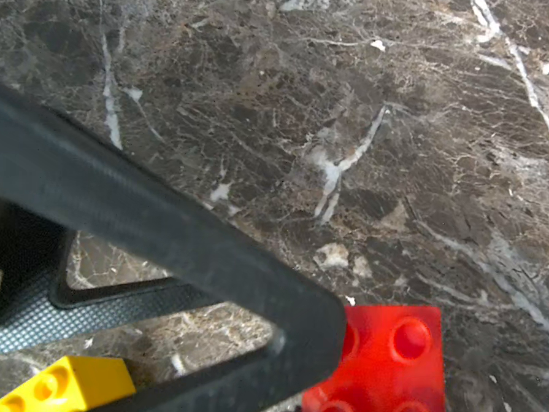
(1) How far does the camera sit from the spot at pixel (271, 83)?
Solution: The spot at pixel (271, 83) sits 9.5 inches from the camera.
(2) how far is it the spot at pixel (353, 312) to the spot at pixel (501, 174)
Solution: The Euclidean distance from the spot at pixel (353, 312) to the spot at pixel (501, 174) measures 5.8 inches.
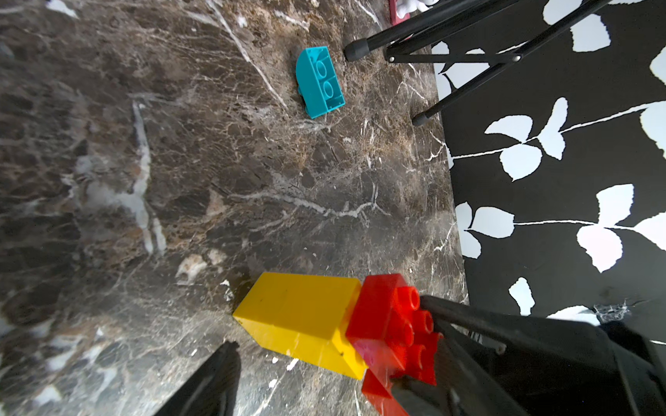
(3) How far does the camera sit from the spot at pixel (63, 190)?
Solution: The spot at pixel (63, 190) sits 4.2 inches from the camera.
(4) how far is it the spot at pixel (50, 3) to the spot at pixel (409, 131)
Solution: The Euclidean distance from the spot at pixel (50, 3) to the spot at pixel (409, 131) measures 16.3 inches.
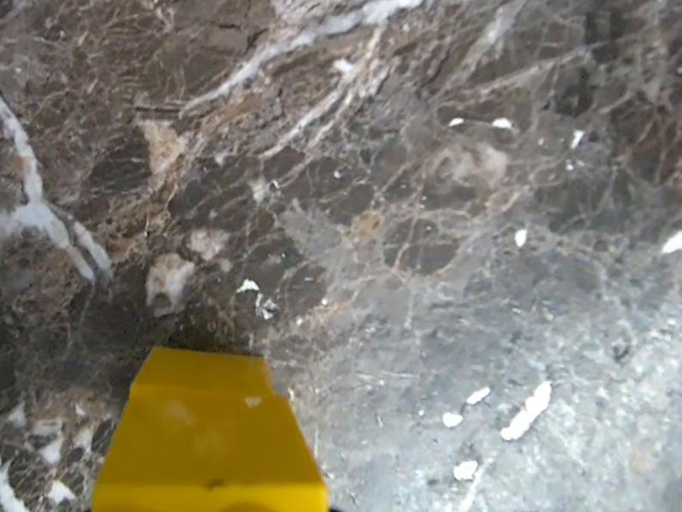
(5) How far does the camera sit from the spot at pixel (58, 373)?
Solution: The spot at pixel (58, 373) sits 6.0 inches from the camera.
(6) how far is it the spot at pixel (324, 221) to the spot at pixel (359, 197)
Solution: The Euclidean distance from the spot at pixel (324, 221) to the spot at pixel (359, 197) measures 0.4 inches.
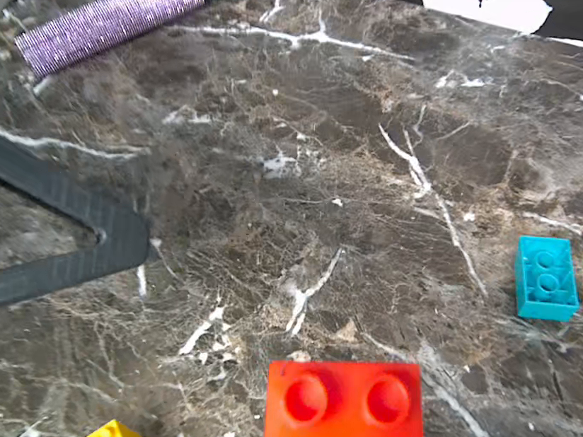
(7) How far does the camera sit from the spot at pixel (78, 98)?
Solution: The spot at pixel (78, 98) sits 18.8 inches from the camera.
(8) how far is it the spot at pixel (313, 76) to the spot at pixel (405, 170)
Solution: The Euclidean distance from the spot at pixel (313, 76) to the spot at pixel (405, 170) measures 5.4 inches.
